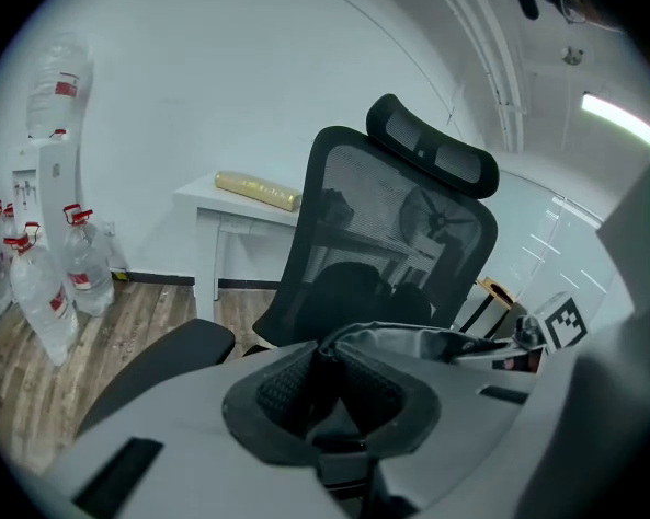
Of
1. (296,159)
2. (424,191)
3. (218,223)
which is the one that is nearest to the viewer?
(218,223)

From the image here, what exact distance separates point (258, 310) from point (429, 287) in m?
1.10

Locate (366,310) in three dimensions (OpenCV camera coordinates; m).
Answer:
(0.096, 0.119, 0.368)

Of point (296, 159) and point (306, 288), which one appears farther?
point (296, 159)

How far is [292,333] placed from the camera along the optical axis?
367mm

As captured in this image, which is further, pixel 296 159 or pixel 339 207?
pixel 296 159

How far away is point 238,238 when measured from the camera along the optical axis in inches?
40.62

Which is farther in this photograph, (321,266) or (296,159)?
(296,159)

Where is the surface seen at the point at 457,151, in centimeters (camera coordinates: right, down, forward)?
(36.5, -29.7, 33.3)

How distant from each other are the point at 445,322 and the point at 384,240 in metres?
0.28

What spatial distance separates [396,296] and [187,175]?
1.10 m

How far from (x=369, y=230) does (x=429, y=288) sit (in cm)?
21.4

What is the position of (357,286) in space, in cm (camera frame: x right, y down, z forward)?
(7.4, 6.1, 36.5)

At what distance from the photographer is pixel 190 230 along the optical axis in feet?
2.78

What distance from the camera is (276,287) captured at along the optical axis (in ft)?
4.46

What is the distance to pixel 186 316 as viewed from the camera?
82.3 centimetres

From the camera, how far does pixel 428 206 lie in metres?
0.37

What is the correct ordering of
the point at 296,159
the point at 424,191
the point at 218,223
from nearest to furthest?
the point at 218,223, the point at 424,191, the point at 296,159

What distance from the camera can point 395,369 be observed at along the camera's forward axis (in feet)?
0.22

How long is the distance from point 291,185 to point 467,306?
9.182 ft

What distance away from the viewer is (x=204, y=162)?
689 millimetres

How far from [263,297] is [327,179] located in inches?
44.88

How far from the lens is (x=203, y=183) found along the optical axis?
0.38 metres
